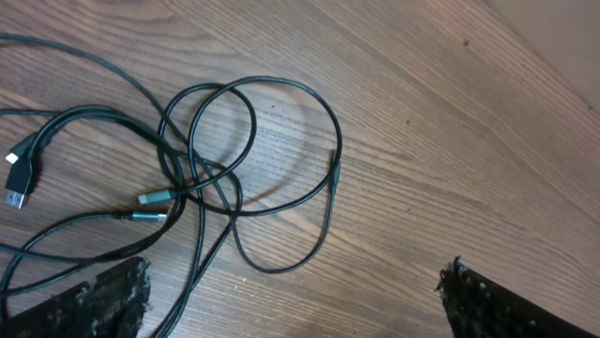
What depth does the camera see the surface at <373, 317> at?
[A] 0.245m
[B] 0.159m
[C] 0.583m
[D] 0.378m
[D] 0.378m
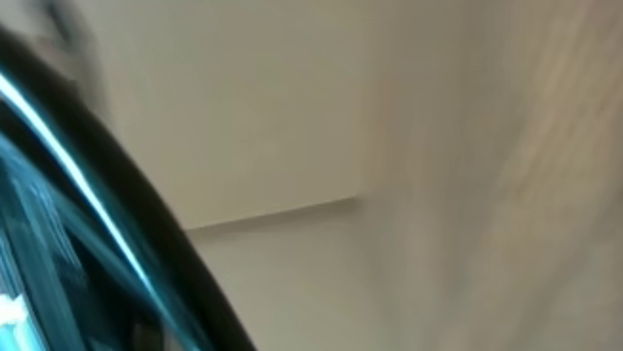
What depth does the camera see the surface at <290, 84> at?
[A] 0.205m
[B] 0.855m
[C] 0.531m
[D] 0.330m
[B] 0.855m
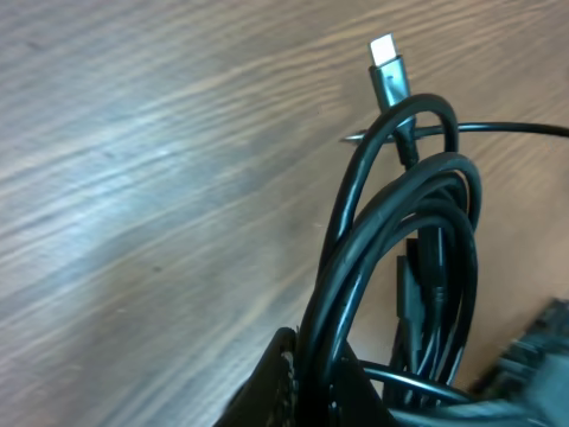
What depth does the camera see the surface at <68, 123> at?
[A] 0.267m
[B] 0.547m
[A] 0.267m
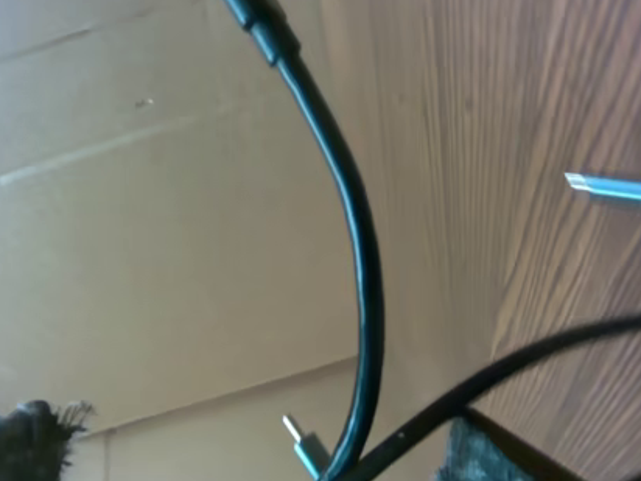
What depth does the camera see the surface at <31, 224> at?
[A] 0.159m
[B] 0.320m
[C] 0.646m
[C] 0.646m
